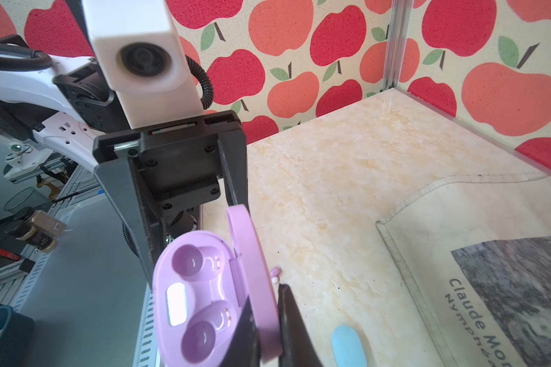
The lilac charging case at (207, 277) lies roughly 31 mm from the fingertips.
